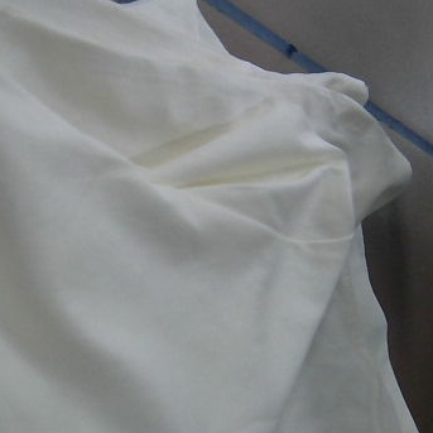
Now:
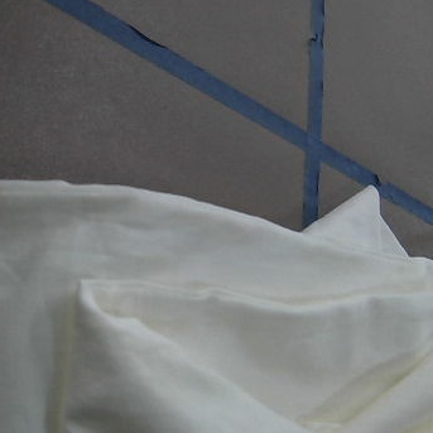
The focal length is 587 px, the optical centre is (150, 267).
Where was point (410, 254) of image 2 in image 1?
[233, 55]
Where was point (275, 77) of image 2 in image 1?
out of view
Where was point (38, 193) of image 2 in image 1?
out of view
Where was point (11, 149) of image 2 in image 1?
out of view
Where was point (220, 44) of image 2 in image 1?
out of view
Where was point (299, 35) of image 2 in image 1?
out of view
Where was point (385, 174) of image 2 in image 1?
out of view
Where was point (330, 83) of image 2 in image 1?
out of view
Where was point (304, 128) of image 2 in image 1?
out of view
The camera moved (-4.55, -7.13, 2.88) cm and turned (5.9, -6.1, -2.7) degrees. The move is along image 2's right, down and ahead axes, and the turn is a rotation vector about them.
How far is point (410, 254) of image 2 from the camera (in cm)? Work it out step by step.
Same point in image 1: (233, 55)
Lens distortion: small
Without the rotation = (233, 55) rotated by (-5.9, 6.1, 2.7) degrees = (303, 123)
Shift in y = 123 − 254 = -131 px
Pixels from centre = 123 − 267 = -144 px
Depth = (focal length × move down − pixels from centre × move ahead) / shift = (587 × (-7.13) − (-144) × 2.88) / (-131) = (-4185.31 − (-414.72)) / (-131) = -3770.59 / (-131) = 28.8 cm
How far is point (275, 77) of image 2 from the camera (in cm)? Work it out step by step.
Same point in image 1: out of view, so can't triangulate
Depth by eye ≈ 26.0 cm
